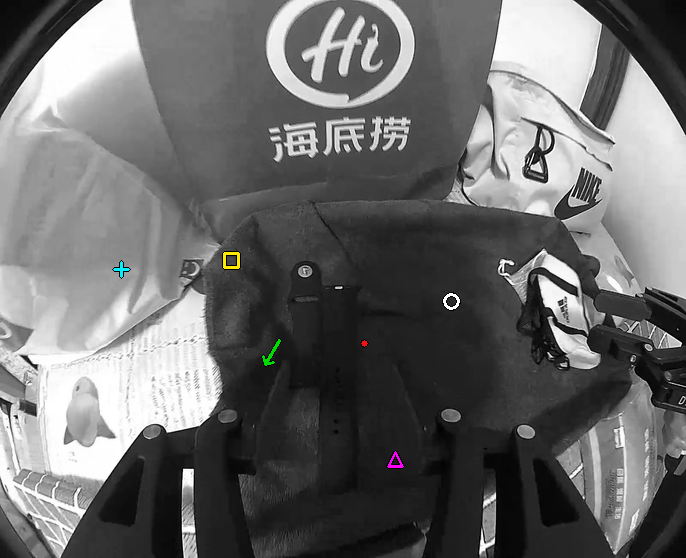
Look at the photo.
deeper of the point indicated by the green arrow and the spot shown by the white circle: the spot shown by the white circle
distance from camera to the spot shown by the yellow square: 0.16 m
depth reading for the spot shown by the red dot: 0.17 m
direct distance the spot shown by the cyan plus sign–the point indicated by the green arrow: 0.12 m
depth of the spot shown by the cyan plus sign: 0.13 m
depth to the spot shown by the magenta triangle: 0.13 m
